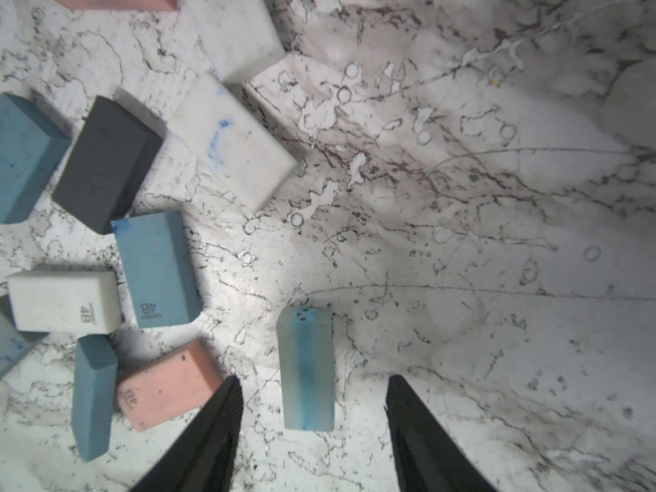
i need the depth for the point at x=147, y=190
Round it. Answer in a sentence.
Looking through the camera, the point at x=147, y=190 is about 4 in away.
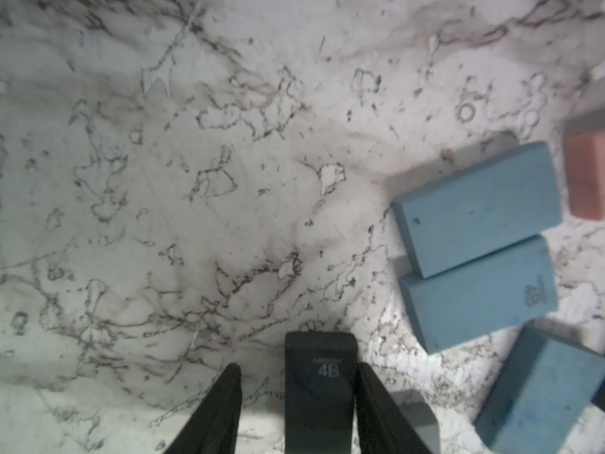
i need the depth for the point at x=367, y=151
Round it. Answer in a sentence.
Looking through the camera, the point at x=367, y=151 is about 3 in away.
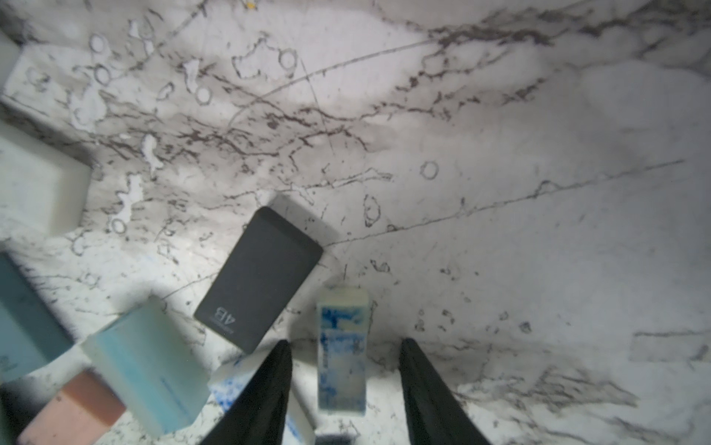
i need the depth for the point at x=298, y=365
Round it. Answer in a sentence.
Looking through the camera, the point at x=298, y=365 is about 4 in away.
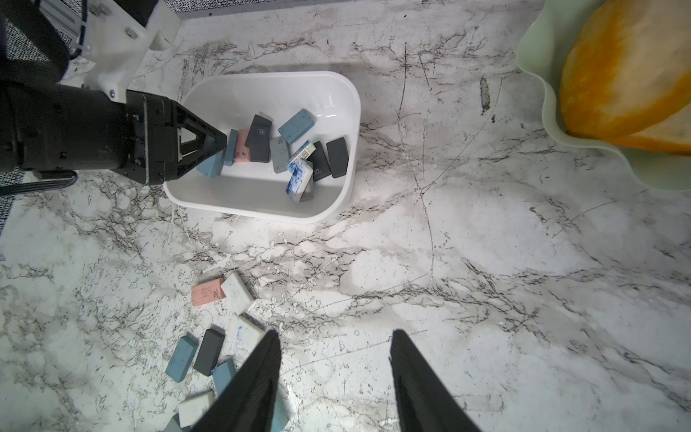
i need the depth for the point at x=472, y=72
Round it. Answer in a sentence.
Looking through the camera, the point at x=472, y=72 is about 12 in away.
